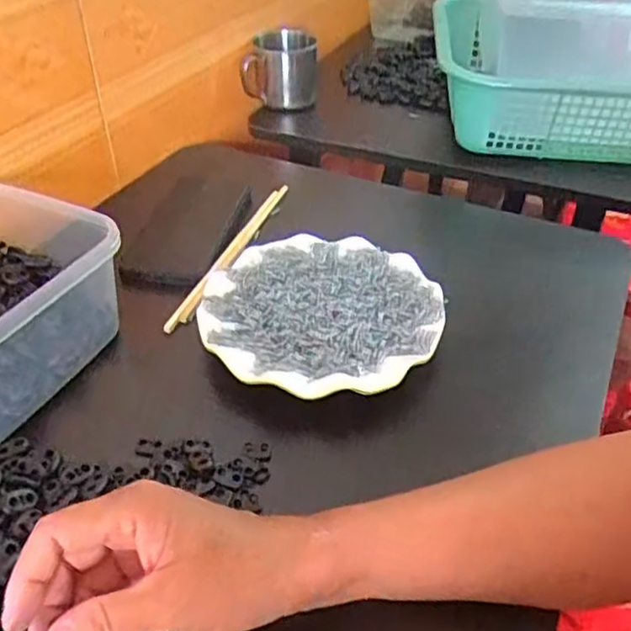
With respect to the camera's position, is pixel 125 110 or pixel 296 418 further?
pixel 125 110

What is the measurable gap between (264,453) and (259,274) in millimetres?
172

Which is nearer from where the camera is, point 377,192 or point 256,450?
point 256,450

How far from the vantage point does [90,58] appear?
628mm

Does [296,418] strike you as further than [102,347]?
No

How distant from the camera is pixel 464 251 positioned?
622 millimetres

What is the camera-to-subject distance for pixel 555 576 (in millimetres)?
331

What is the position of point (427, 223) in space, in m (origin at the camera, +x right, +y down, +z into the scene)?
(0.115, -0.095, 0.688)

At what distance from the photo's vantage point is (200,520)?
299 mm

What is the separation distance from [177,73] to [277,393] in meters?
0.511

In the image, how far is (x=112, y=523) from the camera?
291mm

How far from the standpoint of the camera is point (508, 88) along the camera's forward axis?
672 mm

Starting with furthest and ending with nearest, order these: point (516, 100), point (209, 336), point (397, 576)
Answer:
point (516, 100) > point (209, 336) > point (397, 576)

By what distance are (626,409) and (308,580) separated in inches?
21.50

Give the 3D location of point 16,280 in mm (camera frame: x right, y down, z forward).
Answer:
(-233, -27, 521)

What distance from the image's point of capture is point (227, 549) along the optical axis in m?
0.294

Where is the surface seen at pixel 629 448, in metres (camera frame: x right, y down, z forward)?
(0.166, 0.070, 0.355)

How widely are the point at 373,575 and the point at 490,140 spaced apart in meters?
0.566

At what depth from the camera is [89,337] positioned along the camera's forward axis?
1.642 feet

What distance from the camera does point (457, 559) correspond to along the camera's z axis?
12.79 inches

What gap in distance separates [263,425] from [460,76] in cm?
44.1

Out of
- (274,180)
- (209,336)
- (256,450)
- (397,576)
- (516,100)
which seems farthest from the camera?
(274,180)

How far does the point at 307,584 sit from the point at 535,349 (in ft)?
0.991
